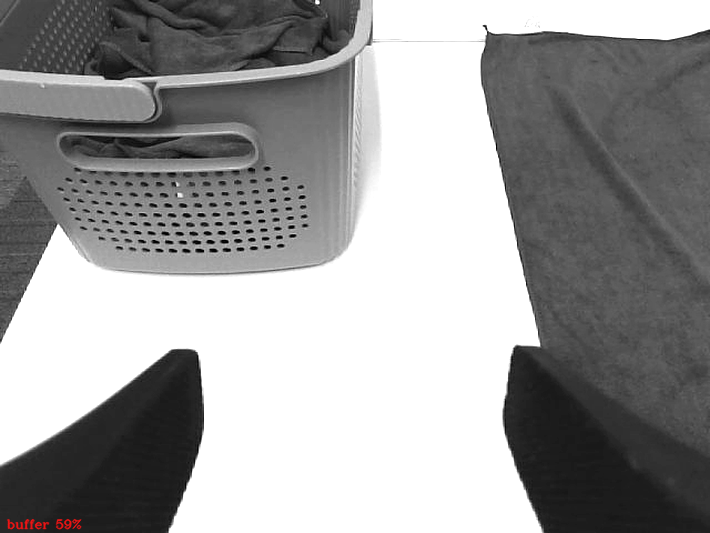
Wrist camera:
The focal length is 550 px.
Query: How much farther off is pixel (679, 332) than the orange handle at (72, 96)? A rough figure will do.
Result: It's 11 centimetres farther away.
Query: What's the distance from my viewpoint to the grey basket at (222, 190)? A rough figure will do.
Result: Maybe 37 centimetres.
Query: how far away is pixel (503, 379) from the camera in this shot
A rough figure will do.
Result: 38 centimetres or so.
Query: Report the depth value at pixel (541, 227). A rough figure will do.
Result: 48 centimetres or so.
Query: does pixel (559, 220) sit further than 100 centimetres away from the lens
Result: Nope
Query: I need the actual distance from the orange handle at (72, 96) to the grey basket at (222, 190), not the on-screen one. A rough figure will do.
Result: Approximately 10 centimetres.
